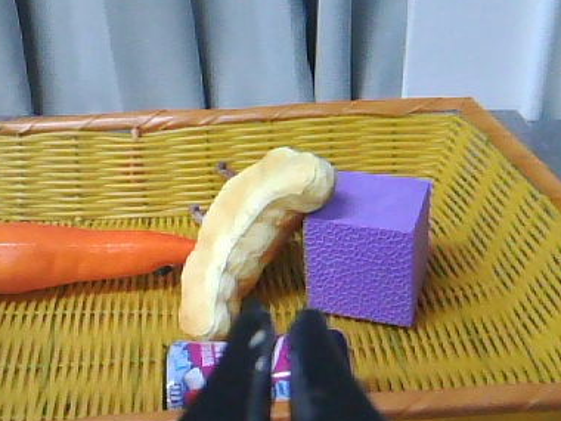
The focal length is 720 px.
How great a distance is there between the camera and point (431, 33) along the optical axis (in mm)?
661

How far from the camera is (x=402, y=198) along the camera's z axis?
1.301 ft

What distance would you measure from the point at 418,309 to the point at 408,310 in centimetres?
2.7

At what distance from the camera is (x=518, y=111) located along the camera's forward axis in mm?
699

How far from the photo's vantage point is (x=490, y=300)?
0.414 m

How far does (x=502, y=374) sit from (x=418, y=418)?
4.46 inches

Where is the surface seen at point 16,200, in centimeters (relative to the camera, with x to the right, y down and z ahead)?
(-18.0, -0.7, 49.4)

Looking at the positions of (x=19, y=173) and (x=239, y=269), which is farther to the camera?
(x=19, y=173)

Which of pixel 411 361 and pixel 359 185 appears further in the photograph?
pixel 359 185

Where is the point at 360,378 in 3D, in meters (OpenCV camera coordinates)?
(0.040, 0.083, 0.366)

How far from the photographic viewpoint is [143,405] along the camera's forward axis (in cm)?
35.3

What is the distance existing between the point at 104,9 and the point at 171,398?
1.385 feet

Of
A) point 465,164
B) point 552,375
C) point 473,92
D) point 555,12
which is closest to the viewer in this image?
point 552,375

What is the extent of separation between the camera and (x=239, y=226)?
39.4 cm

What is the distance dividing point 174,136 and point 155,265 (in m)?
0.111

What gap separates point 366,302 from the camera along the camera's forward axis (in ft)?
1.289

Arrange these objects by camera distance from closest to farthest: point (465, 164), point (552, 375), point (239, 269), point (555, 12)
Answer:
point (552, 375) < point (239, 269) < point (465, 164) < point (555, 12)

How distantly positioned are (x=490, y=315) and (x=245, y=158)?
0.637ft

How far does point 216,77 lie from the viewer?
0.691 metres

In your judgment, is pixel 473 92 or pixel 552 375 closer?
pixel 552 375

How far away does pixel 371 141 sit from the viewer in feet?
1.663

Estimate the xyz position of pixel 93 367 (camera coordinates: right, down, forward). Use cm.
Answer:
(-9.5, 7.9, 37.4)

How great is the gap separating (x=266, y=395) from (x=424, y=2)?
610 mm
